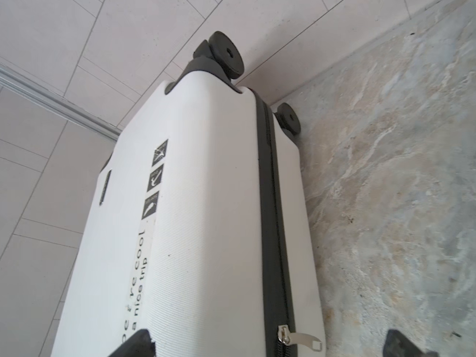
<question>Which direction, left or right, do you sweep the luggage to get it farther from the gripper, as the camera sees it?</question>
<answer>Left.</answer>
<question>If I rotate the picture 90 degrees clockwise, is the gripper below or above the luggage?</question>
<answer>Below.</answer>
